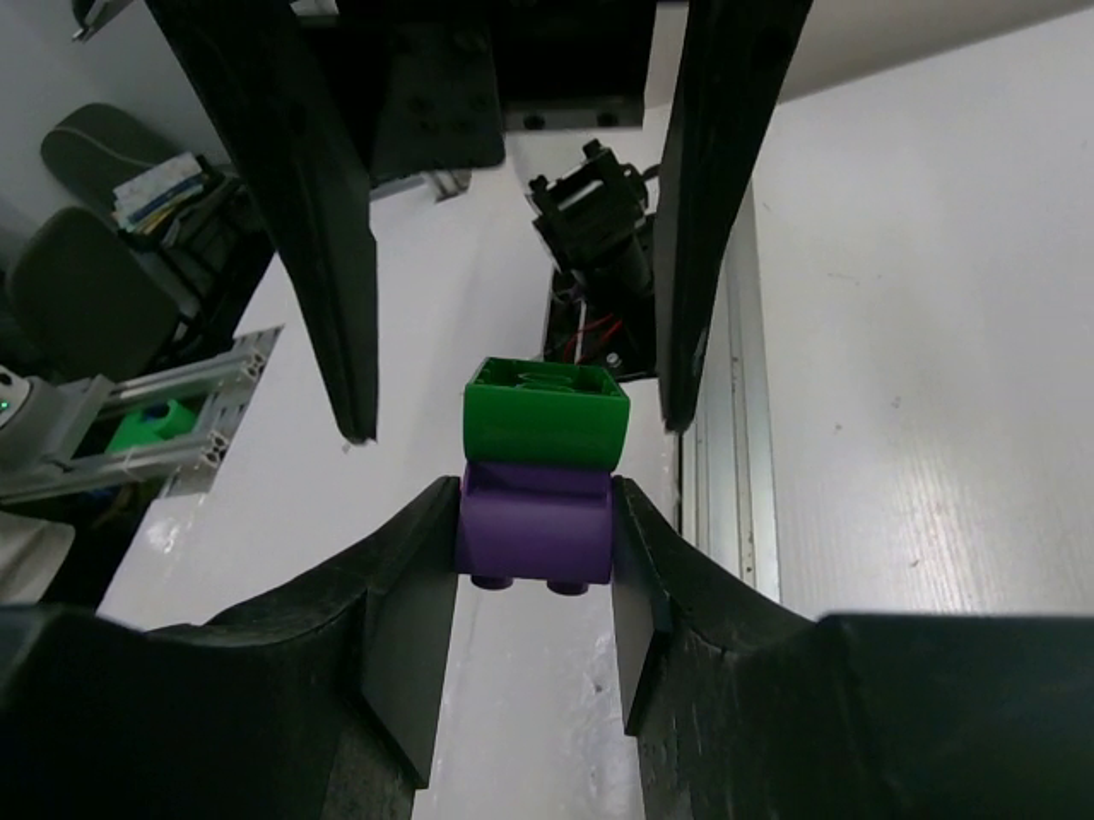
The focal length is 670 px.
How wide is the green lego seen at x=544, y=414 from the gripper's point of view?
Somewhere near 3 cm.
At what distance from the camera does the green lego seen at x=544, y=414 appear?
Maybe 13 cm.
I want to know how far the purple lego seen at x=534, y=521 is from the green lego seen at x=544, y=414.
About 2 cm.
